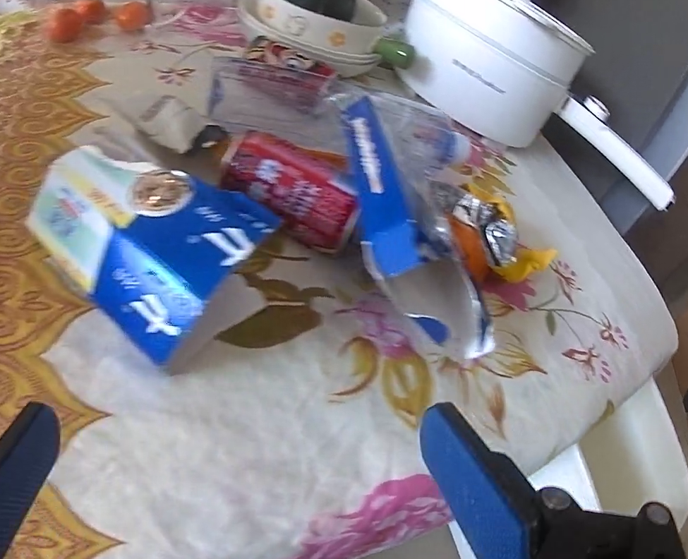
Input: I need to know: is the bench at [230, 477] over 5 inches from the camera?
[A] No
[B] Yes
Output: B
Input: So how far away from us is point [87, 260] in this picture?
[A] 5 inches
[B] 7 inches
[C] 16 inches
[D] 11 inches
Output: B
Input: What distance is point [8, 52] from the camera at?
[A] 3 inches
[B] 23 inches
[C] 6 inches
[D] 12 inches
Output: D
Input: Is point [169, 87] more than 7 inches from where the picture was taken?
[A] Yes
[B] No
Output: A
